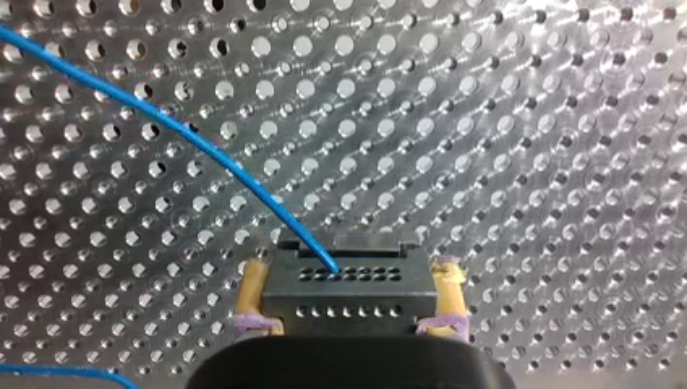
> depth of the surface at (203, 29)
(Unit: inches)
The depth is 9.4 inches.
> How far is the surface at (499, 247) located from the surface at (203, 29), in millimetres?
Close to 199 millimetres.
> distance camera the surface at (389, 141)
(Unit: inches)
Approximately 10.4 inches.
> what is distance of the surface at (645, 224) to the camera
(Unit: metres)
The camera is 0.279 metres from the surface at (645, 224).
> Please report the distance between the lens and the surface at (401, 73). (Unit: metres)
Looks like 0.250 metres.
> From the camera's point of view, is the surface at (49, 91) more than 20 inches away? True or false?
false
